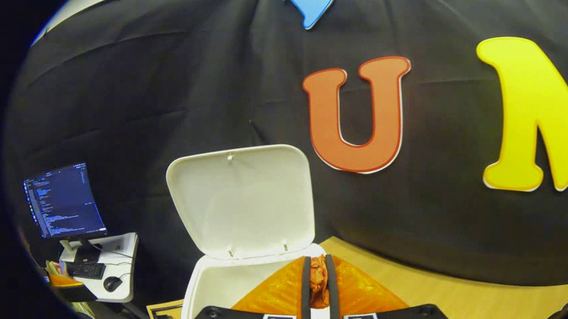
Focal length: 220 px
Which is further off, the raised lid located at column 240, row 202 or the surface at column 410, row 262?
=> The surface at column 410, row 262 is deeper.
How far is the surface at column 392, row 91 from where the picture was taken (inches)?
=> I'd estimate 15.1 in.
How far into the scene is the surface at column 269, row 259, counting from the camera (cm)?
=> 32.3 cm, roughly.
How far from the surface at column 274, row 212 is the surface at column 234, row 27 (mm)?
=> About 942 mm apart.
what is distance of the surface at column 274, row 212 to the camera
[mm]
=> Roughly 306 mm from the viewpoint.
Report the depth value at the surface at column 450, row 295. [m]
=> 0.313 m from the camera.
